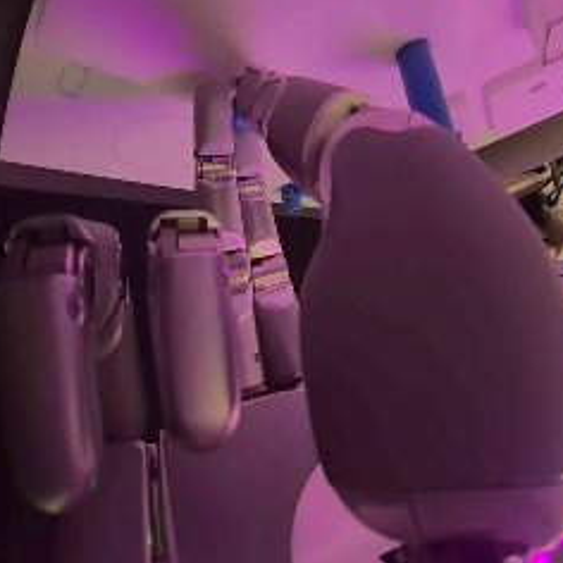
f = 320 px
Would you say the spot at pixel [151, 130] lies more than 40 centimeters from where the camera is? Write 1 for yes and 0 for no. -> 0
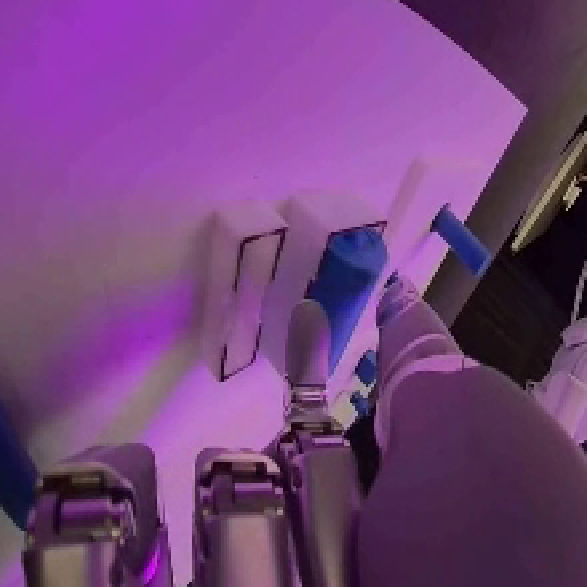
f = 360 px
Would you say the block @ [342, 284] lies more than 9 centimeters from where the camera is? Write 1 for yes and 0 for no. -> 1
